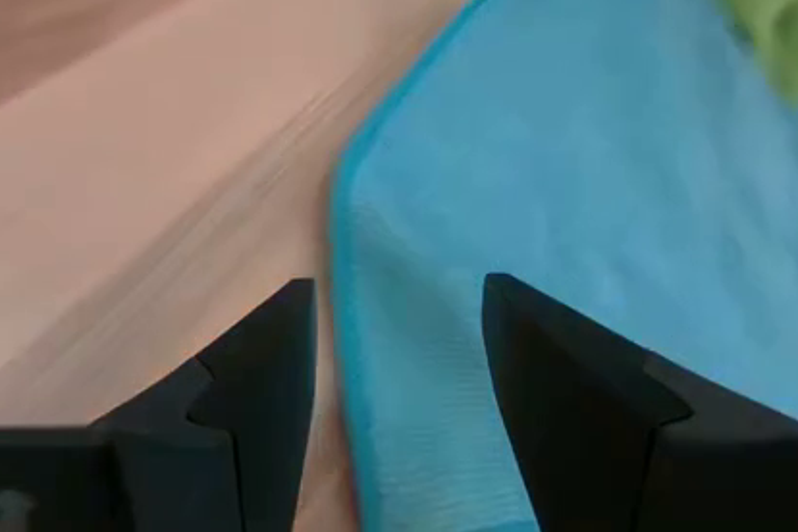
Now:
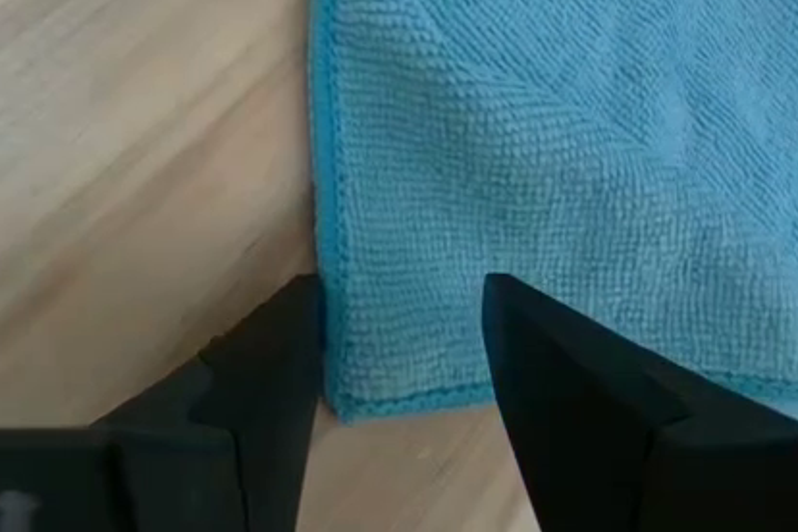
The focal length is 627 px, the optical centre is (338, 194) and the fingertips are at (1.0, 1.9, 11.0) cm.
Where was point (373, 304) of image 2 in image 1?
[396, 461]
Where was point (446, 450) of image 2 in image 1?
out of view
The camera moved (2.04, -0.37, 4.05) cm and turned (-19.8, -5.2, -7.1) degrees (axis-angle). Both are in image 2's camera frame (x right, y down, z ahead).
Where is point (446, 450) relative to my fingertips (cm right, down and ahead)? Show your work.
In image 1: out of view, so can't triangulate
Estimated depth ~ 11.3 cm
Right of the camera = (x - centre x) * depth / focal length = (446 - 338) * 11.3 / 627 = 1.9 cm
Down from the camera = (y - centre y) * depth / focal length = (450 - 194) * 11.3 / 627 = 4.6 cm
From the fingertips = (right, down, depth) - fingertips = (1.9, 4.6, 11.3) - (1.0, 1.9, 11.0) = (0.9, 2.7, 0.3) cm
Between the fingers? no
